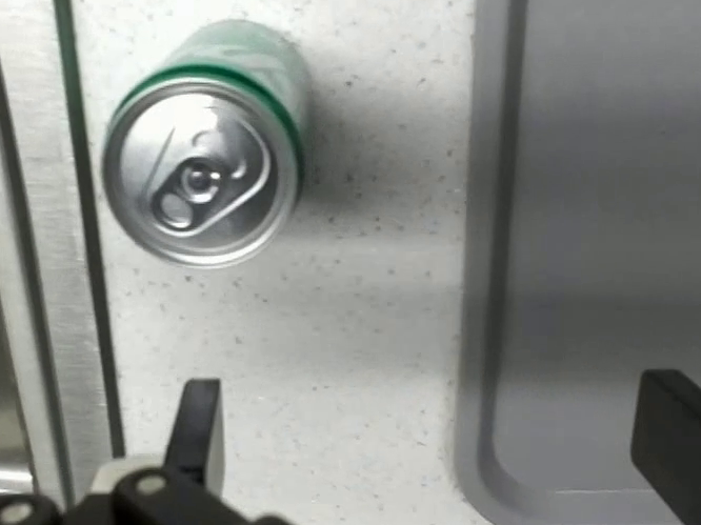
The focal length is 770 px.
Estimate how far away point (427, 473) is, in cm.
38.2
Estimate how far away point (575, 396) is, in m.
0.354
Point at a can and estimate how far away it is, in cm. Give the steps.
Pixel: (205, 149)
Edges: (108, 128), (303, 155)
Size in the image = sqrt((303 - 108)^2 + (155 - 128)^2) = 197 px
Actual size ≈ 5.2 cm
Depth = focal length * actual size / size in the image = 770 * 5.2 / 197 = 20.3 cm
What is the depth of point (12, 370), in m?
0.374
